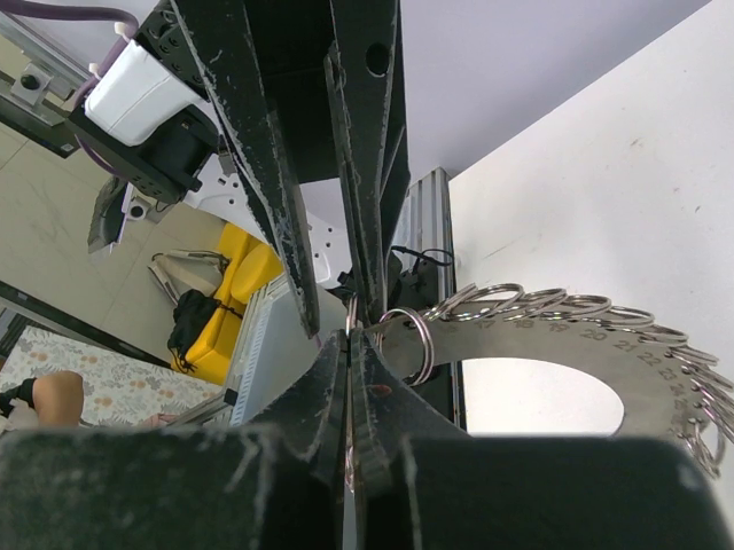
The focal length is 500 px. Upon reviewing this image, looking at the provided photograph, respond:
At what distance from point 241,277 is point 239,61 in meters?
2.565

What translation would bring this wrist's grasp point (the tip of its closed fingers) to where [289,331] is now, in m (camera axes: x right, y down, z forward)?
(-0.144, 0.090, 0.794)

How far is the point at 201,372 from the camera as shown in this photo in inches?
100.29

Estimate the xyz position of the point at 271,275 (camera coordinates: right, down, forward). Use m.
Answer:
(-0.485, 0.004, 2.488)

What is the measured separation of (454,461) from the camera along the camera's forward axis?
0.105 ft

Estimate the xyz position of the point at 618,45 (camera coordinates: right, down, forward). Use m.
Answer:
(0.334, -0.306, 0.664)

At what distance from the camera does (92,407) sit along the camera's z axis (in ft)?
7.475

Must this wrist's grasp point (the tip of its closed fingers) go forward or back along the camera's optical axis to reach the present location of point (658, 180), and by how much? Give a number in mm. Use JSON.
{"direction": "forward", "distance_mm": 363}

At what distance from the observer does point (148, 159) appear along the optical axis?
0.478 meters

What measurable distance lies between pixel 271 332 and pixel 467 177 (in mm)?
493

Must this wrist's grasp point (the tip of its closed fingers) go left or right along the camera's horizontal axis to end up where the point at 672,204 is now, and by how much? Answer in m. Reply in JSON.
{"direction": "right", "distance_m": 0.302}

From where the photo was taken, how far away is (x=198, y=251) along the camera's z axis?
2.904 metres

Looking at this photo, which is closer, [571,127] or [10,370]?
[571,127]

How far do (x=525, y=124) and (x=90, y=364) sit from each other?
2354mm

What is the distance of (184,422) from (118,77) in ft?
2.688

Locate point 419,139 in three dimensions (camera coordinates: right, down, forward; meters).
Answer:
(0.086, -0.227, 0.831)

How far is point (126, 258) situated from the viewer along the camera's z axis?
2.732m

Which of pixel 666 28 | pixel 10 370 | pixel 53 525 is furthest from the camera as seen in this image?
pixel 10 370

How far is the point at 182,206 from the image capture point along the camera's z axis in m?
3.093

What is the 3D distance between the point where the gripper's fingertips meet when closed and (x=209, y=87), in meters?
0.085

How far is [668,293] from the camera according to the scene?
17.23 inches

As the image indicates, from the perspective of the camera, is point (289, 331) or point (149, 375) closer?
point (289, 331)

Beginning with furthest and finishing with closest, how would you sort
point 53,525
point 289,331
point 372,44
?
point 289,331 → point 372,44 → point 53,525

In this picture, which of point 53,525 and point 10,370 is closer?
point 53,525

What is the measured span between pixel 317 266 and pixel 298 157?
418 millimetres

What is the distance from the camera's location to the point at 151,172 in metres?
0.480

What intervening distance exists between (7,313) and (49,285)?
22.8cm
